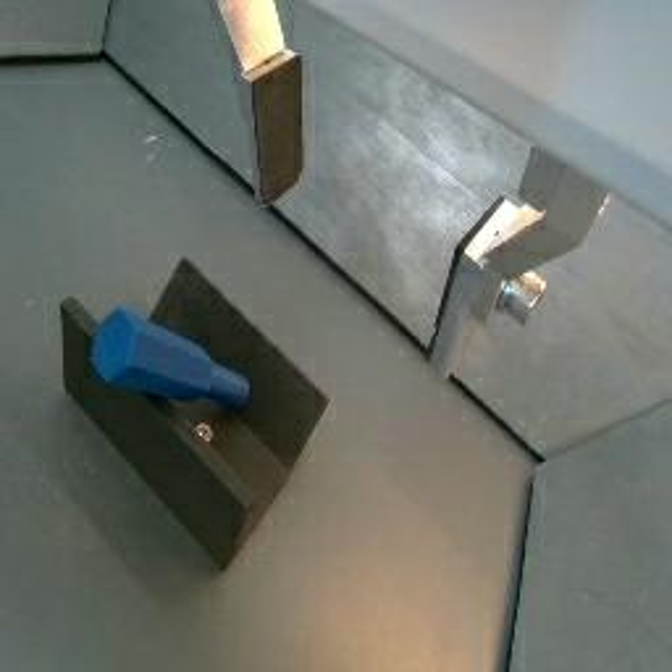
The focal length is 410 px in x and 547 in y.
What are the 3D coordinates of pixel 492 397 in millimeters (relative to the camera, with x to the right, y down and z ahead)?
(145, 39, 362)

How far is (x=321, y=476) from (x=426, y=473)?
0.084 meters

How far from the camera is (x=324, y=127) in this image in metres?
0.414

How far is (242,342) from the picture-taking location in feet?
0.842

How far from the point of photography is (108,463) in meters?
0.215

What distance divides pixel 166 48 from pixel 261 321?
28.9cm

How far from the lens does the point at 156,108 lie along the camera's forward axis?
44.0cm

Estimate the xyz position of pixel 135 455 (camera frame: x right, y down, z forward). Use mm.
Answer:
(-100, 45, 212)

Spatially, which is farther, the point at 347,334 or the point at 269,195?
the point at 347,334

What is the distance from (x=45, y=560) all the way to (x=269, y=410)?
0.396 ft

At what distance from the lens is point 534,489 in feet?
1.044

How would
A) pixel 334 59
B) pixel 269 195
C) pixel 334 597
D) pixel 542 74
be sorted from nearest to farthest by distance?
pixel 542 74 < pixel 269 195 < pixel 334 597 < pixel 334 59

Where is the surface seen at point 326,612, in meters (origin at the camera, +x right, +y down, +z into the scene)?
(-0.001, 0.108, 0.215)

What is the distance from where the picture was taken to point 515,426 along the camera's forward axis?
35.7 centimetres

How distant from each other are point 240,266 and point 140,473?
0.166 metres

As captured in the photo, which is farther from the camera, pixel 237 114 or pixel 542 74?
pixel 237 114

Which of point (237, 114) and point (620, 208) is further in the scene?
point (237, 114)

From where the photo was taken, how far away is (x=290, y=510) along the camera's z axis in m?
0.240

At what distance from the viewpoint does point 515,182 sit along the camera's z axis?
15.20 inches

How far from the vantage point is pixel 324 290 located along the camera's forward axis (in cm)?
37.5

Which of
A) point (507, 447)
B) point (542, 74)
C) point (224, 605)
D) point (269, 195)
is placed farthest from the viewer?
point (507, 447)

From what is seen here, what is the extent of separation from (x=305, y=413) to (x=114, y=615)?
4.75 inches

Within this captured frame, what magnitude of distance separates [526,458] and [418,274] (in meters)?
0.153
